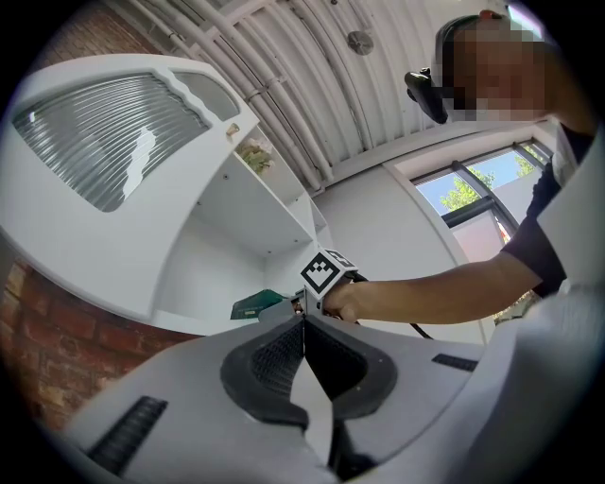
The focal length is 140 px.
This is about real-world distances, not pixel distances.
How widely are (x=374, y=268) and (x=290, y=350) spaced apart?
1036 millimetres

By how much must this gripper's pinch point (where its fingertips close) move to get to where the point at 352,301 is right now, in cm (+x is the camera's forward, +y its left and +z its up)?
(7.5, -6.0, -3.0)

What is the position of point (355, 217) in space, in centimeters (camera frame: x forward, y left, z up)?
(127.5, -48.7, 22.1)

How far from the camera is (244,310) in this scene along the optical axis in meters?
0.300

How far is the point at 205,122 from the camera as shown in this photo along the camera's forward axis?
0.182 metres

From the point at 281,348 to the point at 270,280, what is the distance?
19.73 inches

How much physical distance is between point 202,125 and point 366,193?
58.03 inches

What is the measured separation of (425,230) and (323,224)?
2.622 ft

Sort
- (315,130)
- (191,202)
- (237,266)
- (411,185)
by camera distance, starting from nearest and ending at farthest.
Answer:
(191,202)
(237,266)
(411,185)
(315,130)

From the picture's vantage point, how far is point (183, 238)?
313 millimetres

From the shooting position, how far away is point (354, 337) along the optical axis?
69mm

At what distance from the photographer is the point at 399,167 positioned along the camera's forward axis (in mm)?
1420

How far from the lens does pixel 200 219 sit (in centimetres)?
37.9

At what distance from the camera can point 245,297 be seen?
44.1cm

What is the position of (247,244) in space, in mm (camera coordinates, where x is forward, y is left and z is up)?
(515, 212, -10)

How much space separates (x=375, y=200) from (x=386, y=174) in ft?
1.382

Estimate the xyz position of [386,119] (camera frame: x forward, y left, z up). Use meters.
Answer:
(1.193, -0.940, 1.394)

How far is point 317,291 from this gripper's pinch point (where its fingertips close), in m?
0.083

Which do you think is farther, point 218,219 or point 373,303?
point 218,219

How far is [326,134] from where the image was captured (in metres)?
1.355

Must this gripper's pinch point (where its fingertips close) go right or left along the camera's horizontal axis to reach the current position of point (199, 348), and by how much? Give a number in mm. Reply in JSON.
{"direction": "left", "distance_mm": 58}

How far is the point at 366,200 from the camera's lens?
1316 millimetres

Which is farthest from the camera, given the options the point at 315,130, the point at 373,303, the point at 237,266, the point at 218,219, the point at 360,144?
the point at 360,144

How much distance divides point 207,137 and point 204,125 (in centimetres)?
4.2

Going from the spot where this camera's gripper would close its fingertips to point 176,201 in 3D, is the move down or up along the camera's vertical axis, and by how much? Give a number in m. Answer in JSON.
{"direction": "up", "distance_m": 0.093}

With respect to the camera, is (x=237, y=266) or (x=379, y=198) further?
(x=379, y=198)

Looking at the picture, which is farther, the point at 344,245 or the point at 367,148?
the point at 367,148
